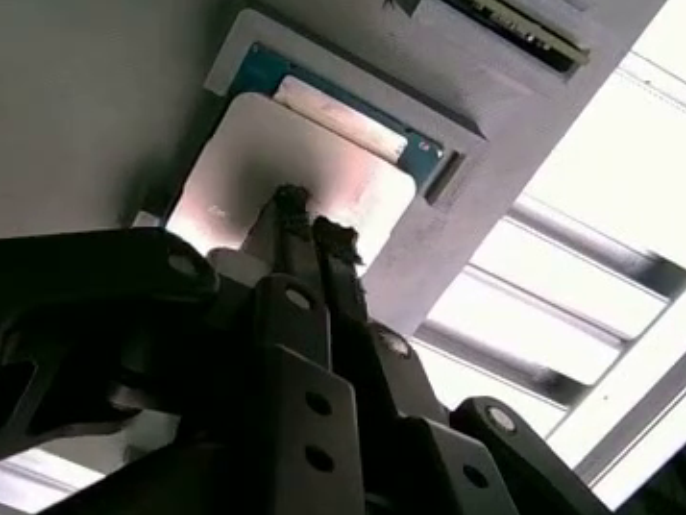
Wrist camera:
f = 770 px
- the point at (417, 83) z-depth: 16.6 centimeters.
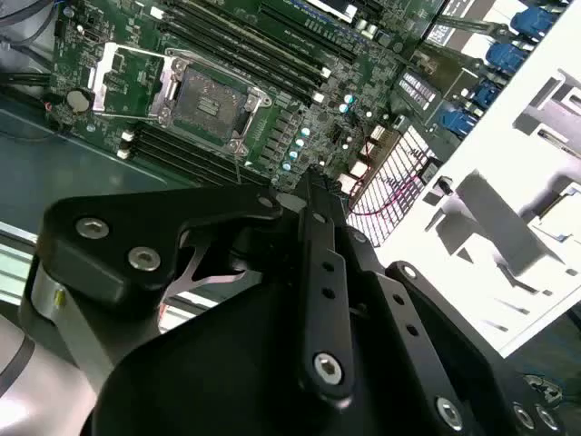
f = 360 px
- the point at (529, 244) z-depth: 28.1 centimeters.
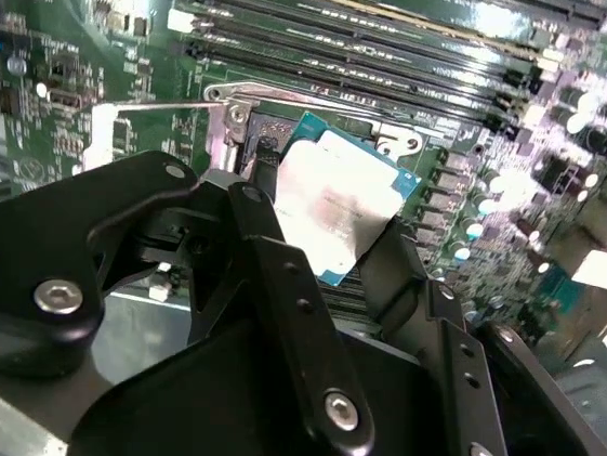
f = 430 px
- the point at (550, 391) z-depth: 9.6 centimeters.
